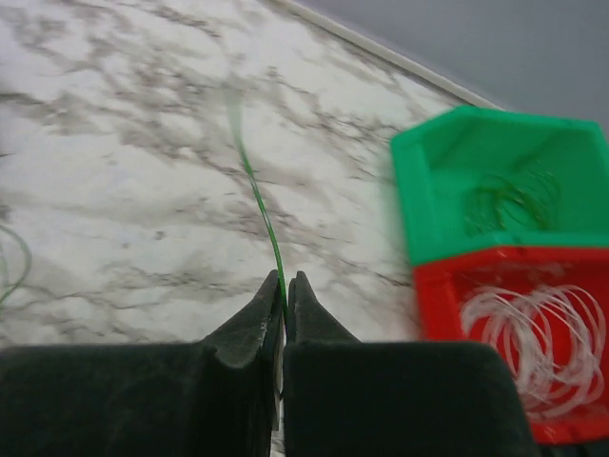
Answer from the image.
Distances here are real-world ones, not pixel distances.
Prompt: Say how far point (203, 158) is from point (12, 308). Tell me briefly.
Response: Best guess: 17.2cm.

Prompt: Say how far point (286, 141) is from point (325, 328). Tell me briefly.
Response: Best guess: 27.8cm.

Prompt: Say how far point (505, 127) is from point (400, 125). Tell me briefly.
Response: Best guess: 11.1cm.

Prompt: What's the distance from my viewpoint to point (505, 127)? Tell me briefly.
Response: 29.9cm.

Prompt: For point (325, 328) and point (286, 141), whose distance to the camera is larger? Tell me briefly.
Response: Point (286, 141) is farther.

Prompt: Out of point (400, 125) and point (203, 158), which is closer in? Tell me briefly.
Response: Point (203, 158), it seems.

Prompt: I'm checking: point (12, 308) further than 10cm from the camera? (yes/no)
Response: yes

